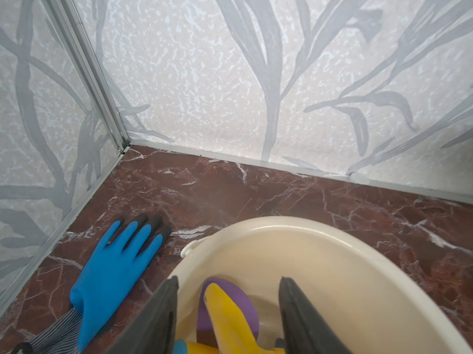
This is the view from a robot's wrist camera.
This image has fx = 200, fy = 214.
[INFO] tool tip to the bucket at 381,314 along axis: 3.7 centimeters.
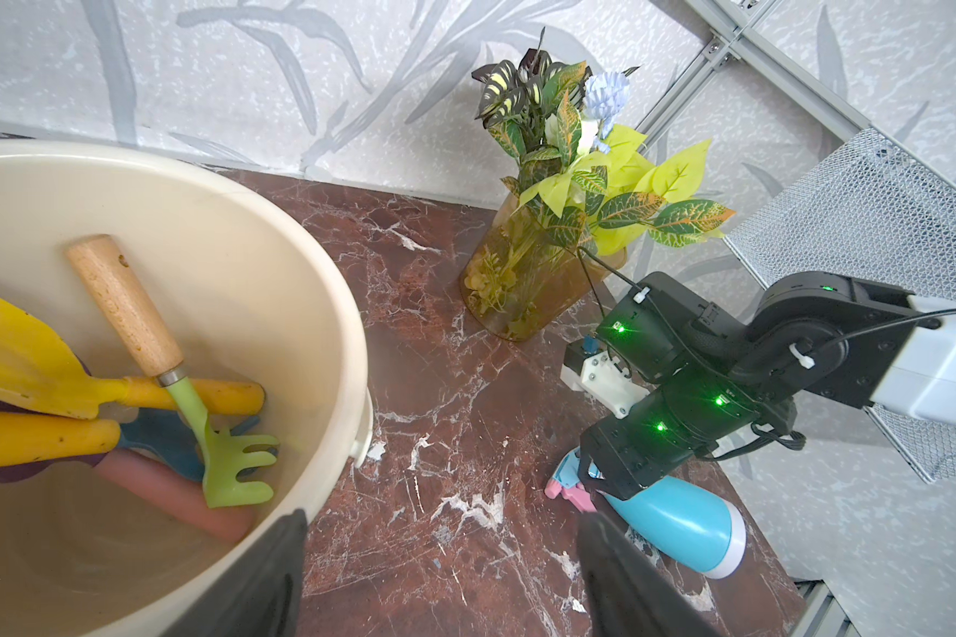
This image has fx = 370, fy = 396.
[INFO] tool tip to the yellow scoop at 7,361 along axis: 8.2 centimeters.
